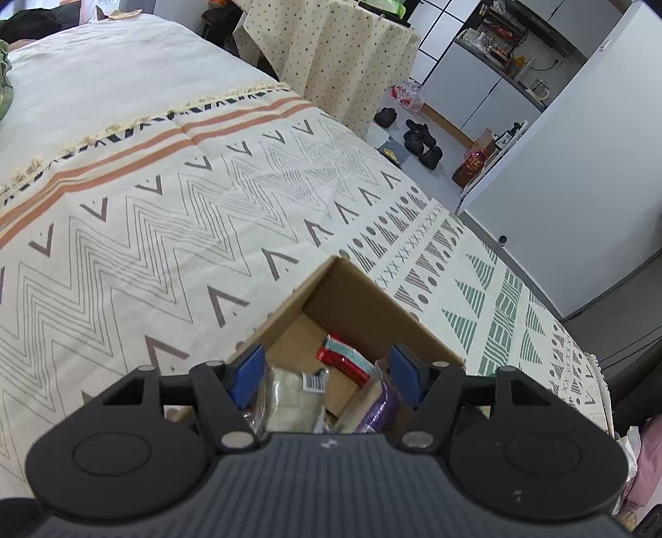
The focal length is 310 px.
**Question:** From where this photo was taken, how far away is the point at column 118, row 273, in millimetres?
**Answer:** 251mm

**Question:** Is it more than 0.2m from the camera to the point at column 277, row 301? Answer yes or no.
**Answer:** yes

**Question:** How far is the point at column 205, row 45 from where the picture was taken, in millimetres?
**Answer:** 606mm

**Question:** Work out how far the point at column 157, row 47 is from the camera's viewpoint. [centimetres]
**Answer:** 52.3cm

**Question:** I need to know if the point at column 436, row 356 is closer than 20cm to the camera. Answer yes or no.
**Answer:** no

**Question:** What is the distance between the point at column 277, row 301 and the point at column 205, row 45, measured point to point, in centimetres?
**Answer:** 76.3cm

